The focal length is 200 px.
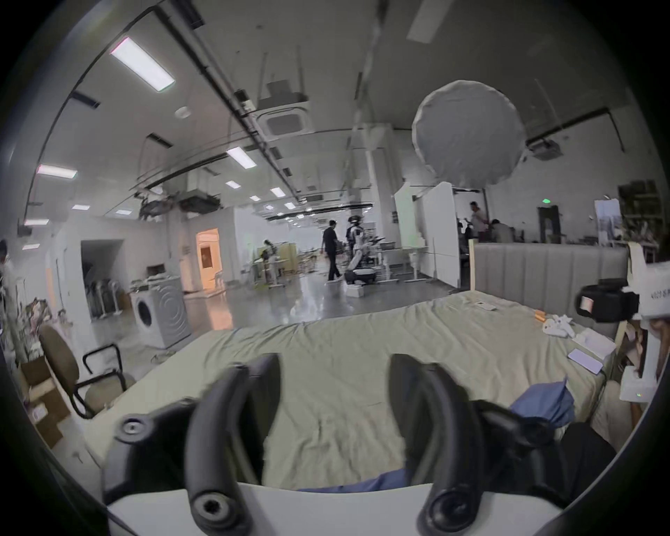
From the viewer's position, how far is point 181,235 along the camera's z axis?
608.2 centimetres

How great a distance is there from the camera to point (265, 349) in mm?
872

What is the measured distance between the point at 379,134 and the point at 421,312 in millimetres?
4548

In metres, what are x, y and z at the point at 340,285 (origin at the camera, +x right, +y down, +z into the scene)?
(0.119, 0.403, 4.647)

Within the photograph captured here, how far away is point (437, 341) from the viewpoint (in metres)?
0.729

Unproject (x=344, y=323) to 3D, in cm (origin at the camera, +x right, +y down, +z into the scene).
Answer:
(5.1, 31.7, 111.7)

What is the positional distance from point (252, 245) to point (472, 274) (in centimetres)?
765.7

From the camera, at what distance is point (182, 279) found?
586.8cm

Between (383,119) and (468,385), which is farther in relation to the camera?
(383,119)

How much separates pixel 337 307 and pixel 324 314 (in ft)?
1.058

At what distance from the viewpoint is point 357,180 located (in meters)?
7.454

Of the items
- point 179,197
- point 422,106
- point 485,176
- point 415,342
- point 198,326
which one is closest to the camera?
point 415,342

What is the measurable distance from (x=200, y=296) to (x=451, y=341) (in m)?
6.518

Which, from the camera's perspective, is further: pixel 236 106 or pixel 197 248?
pixel 197 248

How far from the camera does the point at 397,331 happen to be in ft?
2.957

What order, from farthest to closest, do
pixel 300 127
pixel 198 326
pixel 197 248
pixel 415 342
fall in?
pixel 197 248
pixel 300 127
pixel 198 326
pixel 415 342

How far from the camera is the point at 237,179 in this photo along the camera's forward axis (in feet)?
22.648

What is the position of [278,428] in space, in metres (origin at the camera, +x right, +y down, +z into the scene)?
(-0.146, 0.415, 0.393)

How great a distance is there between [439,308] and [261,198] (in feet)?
26.002

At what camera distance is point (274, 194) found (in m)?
7.460

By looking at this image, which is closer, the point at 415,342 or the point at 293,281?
the point at 415,342

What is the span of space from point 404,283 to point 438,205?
174.0 cm

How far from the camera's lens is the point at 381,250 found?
14.065 feet
